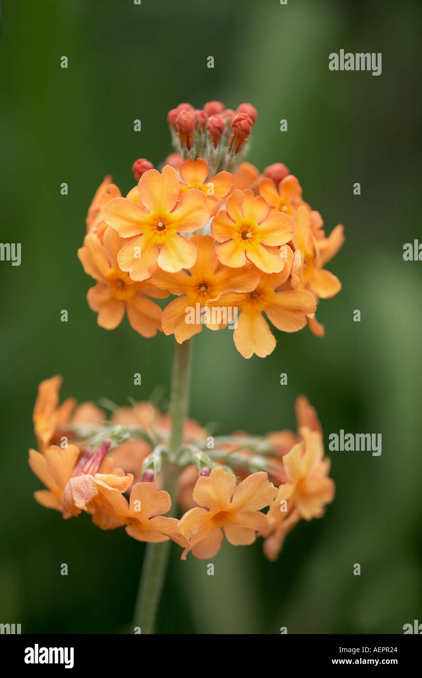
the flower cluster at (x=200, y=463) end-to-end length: 8 cm
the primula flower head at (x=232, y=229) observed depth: 22 cm
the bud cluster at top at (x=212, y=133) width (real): 2 cm
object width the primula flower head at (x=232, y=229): 6 cm
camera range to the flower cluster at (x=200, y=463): 24 cm
